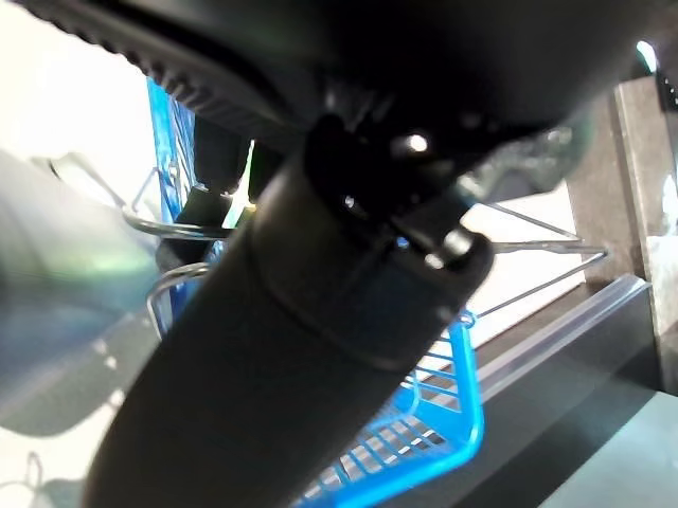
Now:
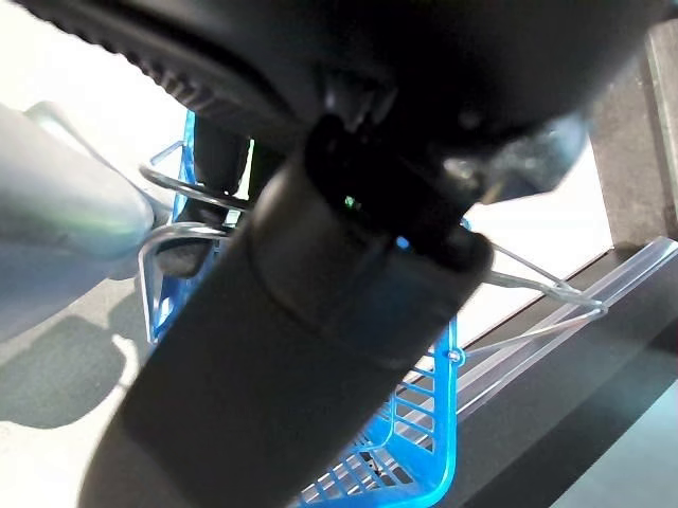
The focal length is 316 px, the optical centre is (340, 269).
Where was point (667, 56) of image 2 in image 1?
[636, 110]
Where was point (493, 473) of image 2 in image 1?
[468, 493]
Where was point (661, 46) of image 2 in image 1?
[631, 102]
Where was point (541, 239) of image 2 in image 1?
[519, 271]
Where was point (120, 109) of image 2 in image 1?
[133, 138]
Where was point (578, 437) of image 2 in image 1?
[549, 461]
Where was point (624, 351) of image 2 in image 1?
[593, 380]
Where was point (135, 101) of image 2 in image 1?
[148, 131]
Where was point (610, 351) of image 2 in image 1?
[580, 379]
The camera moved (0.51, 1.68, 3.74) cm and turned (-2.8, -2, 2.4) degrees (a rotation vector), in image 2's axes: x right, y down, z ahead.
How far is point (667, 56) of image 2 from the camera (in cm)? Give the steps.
Match in image 1: (636, 110)
Lens distortion: too large to triangulate
Depth by eye ≈ 61.5 cm
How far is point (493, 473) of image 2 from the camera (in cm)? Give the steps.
Match in image 1: (468, 493)
Lens distortion: small
Without the rotation = (468, 493) rotated by (2.8, 2, -2.4) degrees = (485, 468)
Shift in x = 485 - 493 = -8 px, too small to triangulate
Depth by eye ≈ 53.5 cm
